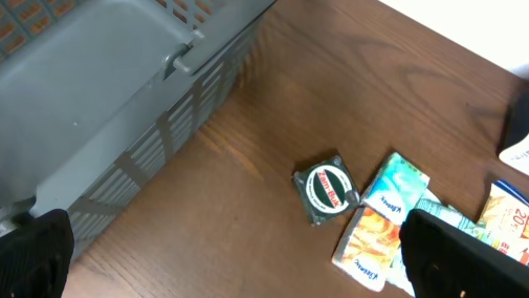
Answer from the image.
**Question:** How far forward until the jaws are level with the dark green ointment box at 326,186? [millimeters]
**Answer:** 250

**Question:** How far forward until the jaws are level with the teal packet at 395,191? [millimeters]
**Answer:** 246

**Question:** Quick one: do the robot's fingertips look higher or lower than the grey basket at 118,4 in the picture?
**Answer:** lower

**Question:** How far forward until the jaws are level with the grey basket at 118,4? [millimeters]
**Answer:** 413

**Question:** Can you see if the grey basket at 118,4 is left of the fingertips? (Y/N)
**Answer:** Y

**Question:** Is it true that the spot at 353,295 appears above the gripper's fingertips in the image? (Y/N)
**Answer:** N

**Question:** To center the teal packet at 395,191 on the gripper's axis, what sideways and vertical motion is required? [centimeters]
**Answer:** 19.0 to the right / 19.0 down

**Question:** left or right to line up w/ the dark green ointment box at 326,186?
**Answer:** right

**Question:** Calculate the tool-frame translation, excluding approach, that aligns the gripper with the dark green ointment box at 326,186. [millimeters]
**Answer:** 109 to the right / 185 down

